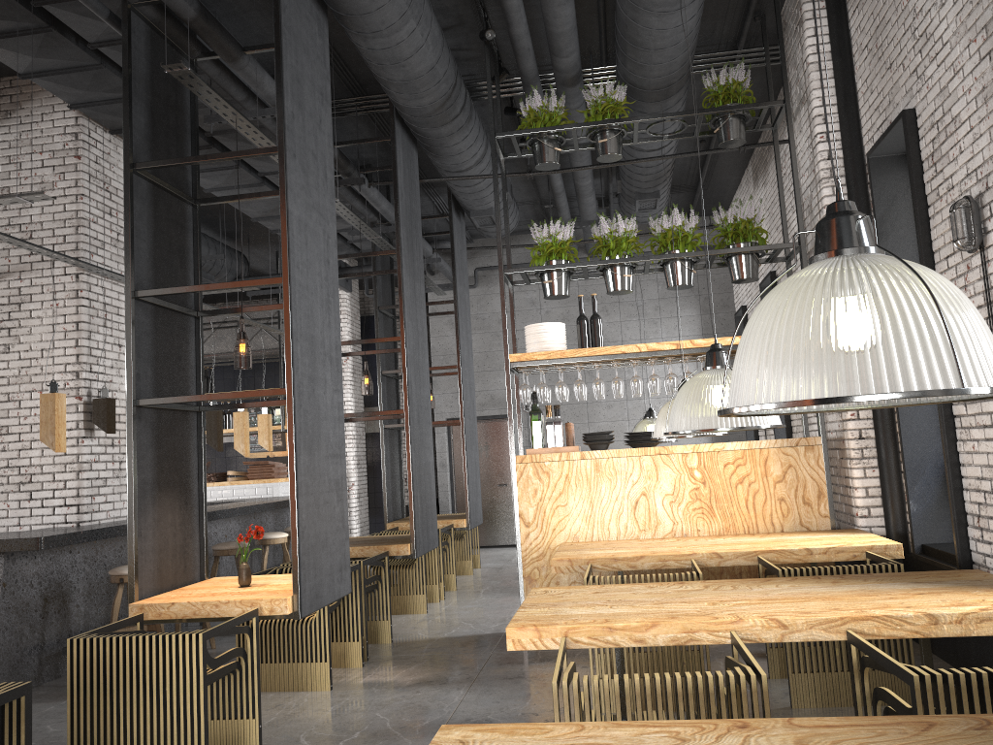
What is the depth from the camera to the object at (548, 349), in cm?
697.2
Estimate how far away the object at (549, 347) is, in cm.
697.2
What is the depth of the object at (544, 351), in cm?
696.8
